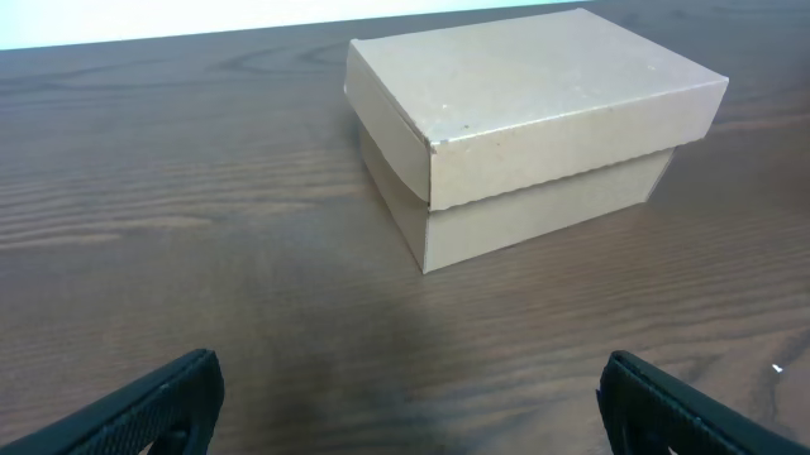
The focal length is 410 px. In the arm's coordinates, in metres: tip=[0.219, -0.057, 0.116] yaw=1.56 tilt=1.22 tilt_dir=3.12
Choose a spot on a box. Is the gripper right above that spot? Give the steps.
Box: pixel (532, 120)
Where the gripper would land: below the image
Offset right in the image: about 0.063 m
Offset up in the image: about 0.141 m
Image right, in the arm's axes = (cos(yaw), sin(yaw)) = (cos(1.56), sin(1.56)) = (0.011, 1.000)
Image up, in the arm's axes = (-sin(yaw), cos(yaw)) = (-1.000, 0.011)
Move = offset right * image right + offset up * image up = 0.063 * (0.011, 1.000) + 0.141 * (-1.000, 0.011) = (-0.140, 0.065) m
Goal = tip + move = (0.219, -0.057) + (-0.140, 0.065) = (0.079, 0.008) m
Distance to move = sqrt((-0.140)^2 + 0.065^2) = 0.154 m
Lined up (within 0.02 m)? 0.154 >= 0.02, so no
